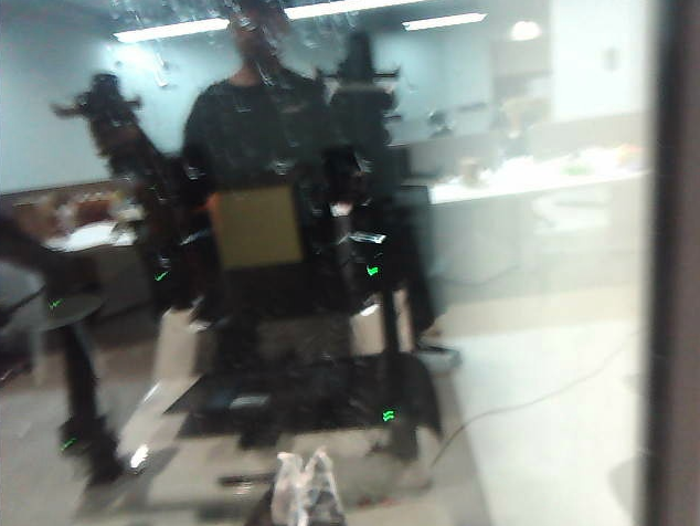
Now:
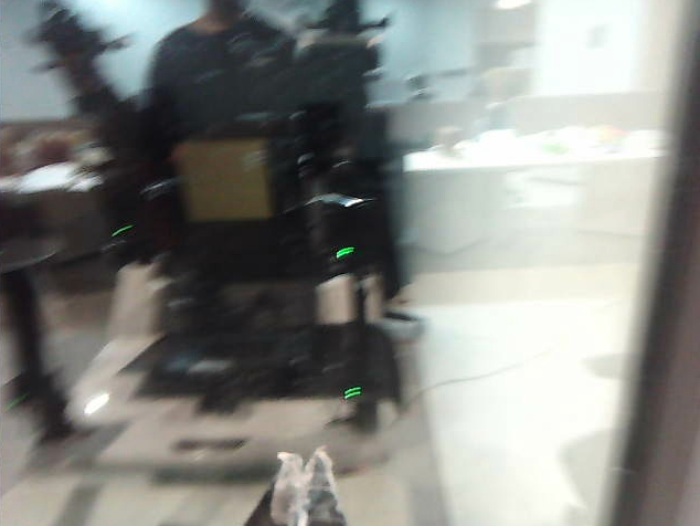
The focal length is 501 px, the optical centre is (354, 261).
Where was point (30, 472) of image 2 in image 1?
[83, 514]
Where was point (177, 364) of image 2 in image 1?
[218, 401]
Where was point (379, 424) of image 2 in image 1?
[419, 451]
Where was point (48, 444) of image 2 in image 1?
[99, 486]
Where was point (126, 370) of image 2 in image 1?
[170, 411]
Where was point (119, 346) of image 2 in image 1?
[163, 389]
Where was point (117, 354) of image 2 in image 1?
[161, 396]
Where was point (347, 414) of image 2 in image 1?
[386, 442]
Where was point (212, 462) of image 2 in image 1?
[254, 495]
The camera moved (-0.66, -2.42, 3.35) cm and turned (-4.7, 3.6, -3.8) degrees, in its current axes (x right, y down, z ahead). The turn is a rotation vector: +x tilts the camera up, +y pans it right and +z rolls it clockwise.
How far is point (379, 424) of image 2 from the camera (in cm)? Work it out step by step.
In image 1: (419, 451)
Lens distortion: small
Without the rotation = (419, 451) rotated by (4.7, -3.6, 3.8) degrees = (375, 407)
Parallax in y = 407 - 424 = -17 px
Pixels from centre = 407 - 261 = 146 px
Depth = (focal length × move down - pixels from centre × move ahead) / parallax = (501 × (-2.42) - 146 × 3.35) / (-17) = (-1212.42 - 489.1) / (-17) = -1701.52 / (-17) = 100.1 cm
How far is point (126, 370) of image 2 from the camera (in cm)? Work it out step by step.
In image 1: (170, 411)
Lens distortion: small
Without the rotation = (170, 411) rotated by (4.7, -3.6, 3.8) degrees = (129, 357)
Parallax in y = 357 - 370 = -13 px
Pixels from centre = 357 - 261 = 96 px
Depth = (focal length × move down - pixels from centre × move ahead) / parallax = (501 × (-2.42) - 96 × 3.35) / (-13) = (-1212.42 - 321.6) / (-13) = -1534.02 / (-13) = 118.0 cm
